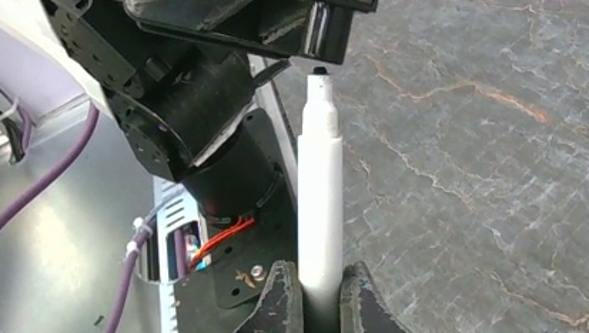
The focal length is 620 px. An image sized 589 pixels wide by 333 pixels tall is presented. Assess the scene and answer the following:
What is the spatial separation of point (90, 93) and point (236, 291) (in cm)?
15.7

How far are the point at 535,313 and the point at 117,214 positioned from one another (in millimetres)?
364

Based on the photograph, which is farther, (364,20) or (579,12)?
(364,20)

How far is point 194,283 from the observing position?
17.22 inches

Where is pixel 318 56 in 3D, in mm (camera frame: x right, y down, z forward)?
(5, -21, 117)

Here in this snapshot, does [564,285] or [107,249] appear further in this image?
[107,249]

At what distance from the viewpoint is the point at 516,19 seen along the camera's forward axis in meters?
0.49

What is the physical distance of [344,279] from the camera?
0.411 feet

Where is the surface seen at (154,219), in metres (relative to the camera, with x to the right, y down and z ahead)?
(-0.114, 0.045, 0.515)

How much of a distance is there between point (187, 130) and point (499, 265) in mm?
198

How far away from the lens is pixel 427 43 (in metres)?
0.52

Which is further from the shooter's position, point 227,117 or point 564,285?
point 227,117

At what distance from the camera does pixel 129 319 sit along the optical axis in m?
0.45

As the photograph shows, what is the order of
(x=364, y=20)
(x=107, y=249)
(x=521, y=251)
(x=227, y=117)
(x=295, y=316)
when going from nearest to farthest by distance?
1. (x=295, y=316)
2. (x=521, y=251)
3. (x=227, y=117)
4. (x=107, y=249)
5. (x=364, y=20)

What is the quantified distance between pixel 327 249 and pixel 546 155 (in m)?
0.31

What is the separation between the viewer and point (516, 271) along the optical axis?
33.7 cm

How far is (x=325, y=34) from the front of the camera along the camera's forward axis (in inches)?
4.55

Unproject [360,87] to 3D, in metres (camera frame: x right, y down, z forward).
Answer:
(0.056, -0.066, 0.520)

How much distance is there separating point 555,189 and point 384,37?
0.801ft

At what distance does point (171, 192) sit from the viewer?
0.53 m

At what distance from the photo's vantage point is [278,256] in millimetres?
414

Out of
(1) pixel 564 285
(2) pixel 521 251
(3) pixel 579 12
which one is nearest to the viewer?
(1) pixel 564 285

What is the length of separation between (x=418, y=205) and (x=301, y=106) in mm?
173
